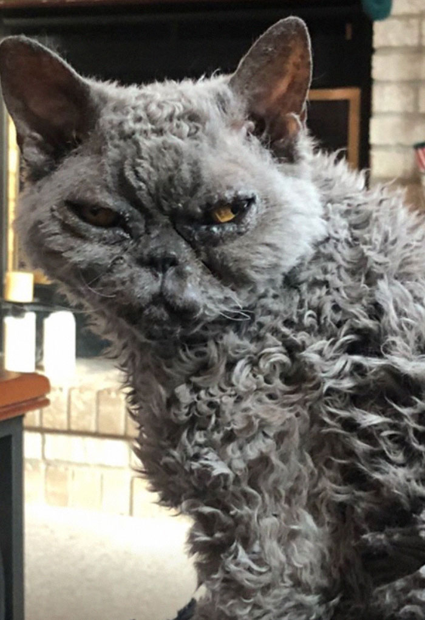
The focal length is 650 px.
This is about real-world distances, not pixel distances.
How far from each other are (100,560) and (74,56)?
149 cm

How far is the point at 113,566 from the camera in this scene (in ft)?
4.98

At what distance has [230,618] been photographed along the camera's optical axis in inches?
18.1

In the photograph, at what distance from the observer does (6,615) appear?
100cm

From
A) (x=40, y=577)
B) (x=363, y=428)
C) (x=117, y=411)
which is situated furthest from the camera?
(x=117, y=411)

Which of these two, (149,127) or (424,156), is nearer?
(149,127)

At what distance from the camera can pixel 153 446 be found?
49 centimetres

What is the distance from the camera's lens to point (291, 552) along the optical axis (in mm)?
436

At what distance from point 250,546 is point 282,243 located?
0.21m

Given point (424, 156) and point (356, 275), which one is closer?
point (356, 275)

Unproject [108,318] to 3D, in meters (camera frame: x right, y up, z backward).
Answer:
(-0.08, -0.01, -0.50)

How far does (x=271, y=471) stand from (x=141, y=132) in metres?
0.25

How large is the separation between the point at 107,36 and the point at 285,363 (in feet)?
6.03

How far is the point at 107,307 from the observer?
1.55 ft

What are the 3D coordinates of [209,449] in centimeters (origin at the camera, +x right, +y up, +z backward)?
(0, -10, -45)

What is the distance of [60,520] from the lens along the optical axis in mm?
1811

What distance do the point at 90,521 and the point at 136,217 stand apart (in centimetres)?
153

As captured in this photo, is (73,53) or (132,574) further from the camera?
(73,53)

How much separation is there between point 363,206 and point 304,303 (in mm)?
92

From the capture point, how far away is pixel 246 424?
1.46 feet

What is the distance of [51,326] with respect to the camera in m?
2.01

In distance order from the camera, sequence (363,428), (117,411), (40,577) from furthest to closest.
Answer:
(117,411), (40,577), (363,428)

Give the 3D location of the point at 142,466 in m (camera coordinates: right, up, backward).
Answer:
(-0.06, -0.12, -0.52)
